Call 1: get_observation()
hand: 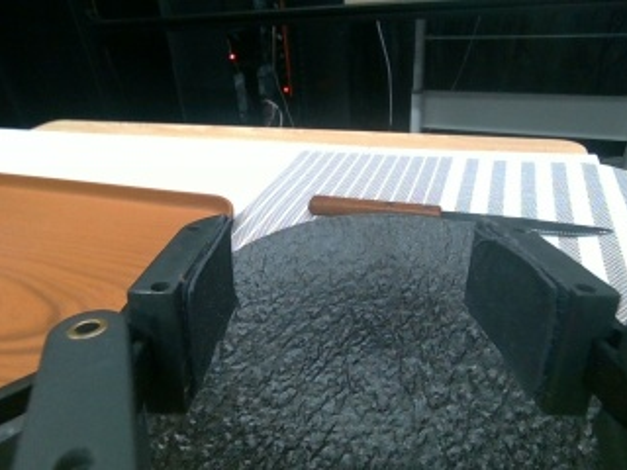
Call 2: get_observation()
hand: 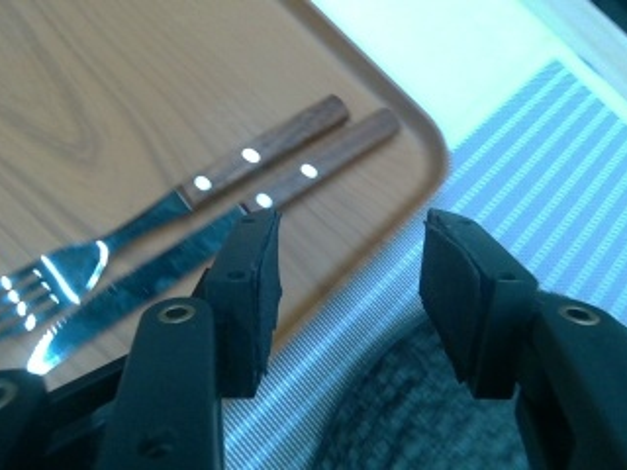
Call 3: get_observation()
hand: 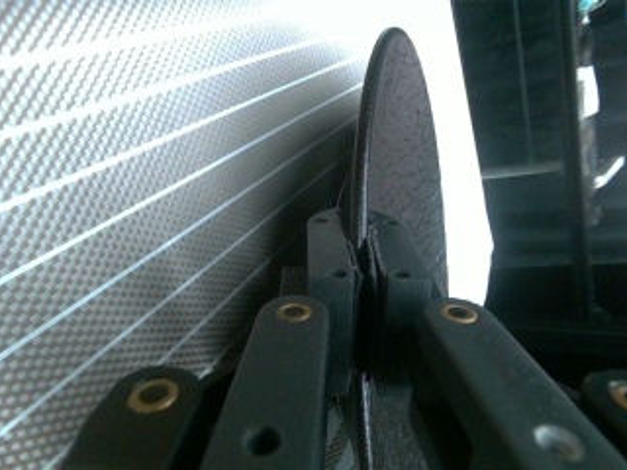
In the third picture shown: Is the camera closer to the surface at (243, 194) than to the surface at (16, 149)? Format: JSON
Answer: {"value": false}
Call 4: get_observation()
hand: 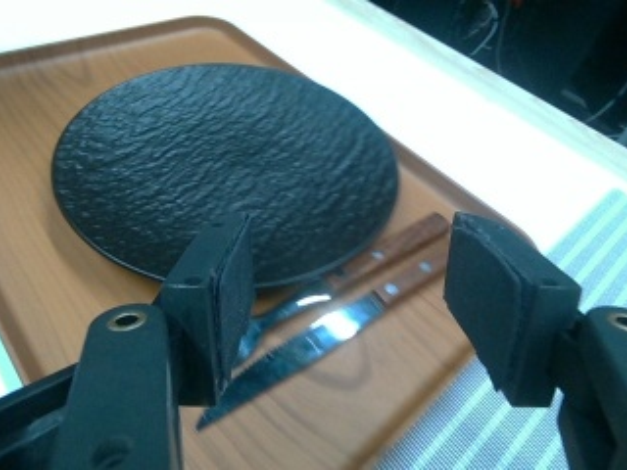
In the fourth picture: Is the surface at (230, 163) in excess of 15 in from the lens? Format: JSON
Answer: {"value": false}
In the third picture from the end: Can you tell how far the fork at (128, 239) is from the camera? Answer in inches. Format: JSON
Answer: {"value_in": 7.3}
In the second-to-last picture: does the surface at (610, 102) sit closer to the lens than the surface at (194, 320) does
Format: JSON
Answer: {"value": false}
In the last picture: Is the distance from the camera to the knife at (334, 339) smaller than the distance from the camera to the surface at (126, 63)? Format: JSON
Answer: {"value": true}
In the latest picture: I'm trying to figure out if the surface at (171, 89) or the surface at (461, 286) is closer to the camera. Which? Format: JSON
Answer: {"value": "surface at (461, 286)"}
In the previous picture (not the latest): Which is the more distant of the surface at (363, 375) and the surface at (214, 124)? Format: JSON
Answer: {"value": "surface at (214, 124)"}
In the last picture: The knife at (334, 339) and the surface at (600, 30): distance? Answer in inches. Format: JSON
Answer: {"value_in": 63.0}
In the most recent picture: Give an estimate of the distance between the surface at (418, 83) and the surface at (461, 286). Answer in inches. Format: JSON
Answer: {"value_in": 13.8}
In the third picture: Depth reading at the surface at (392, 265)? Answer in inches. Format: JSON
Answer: {"value_in": 3.4}
